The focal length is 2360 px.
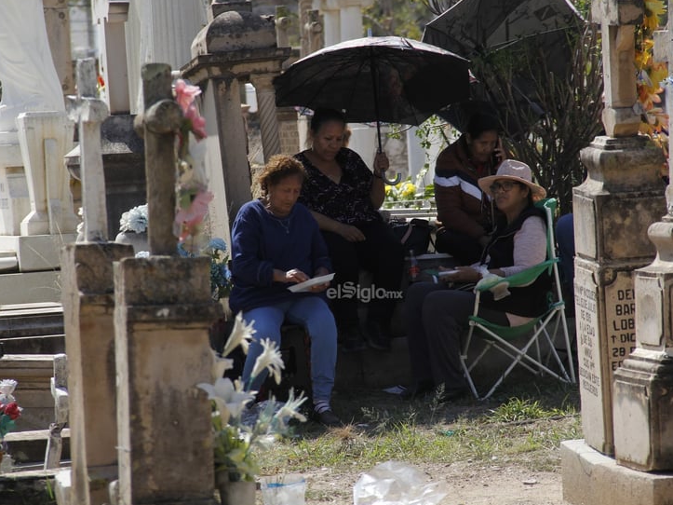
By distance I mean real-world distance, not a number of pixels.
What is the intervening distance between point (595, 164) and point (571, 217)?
4.80 metres

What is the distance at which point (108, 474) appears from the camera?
25.1 feet

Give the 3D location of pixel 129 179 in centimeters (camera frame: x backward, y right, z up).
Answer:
(-1605, -140, 50)

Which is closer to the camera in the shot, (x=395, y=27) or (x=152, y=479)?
(x=152, y=479)

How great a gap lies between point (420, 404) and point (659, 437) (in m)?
5.17

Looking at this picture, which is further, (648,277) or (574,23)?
(574,23)

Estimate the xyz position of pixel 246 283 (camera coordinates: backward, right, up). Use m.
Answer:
(-13.42, -0.51, -0.18)

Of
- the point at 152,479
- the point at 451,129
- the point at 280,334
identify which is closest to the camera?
the point at 152,479

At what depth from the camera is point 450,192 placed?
601 inches

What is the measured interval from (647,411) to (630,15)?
1700 mm

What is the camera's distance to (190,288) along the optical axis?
6830 millimetres

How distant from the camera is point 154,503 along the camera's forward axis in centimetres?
681

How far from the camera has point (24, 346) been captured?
14982mm

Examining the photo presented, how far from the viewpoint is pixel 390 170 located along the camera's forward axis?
132 ft

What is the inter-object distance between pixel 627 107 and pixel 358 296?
558cm

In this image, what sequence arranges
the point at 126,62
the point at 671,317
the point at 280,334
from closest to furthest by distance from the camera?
the point at 671,317 < the point at 280,334 < the point at 126,62

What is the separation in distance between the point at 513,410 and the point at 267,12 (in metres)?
65.8

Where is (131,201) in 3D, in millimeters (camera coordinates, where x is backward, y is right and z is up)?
(-16227, -1406, 348)

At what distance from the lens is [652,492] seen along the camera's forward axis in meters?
8.52

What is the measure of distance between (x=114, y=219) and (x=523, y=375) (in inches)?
129

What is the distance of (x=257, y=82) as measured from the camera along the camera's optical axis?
15.6 meters

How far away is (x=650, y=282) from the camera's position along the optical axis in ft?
28.8

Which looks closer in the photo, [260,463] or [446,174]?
[260,463]
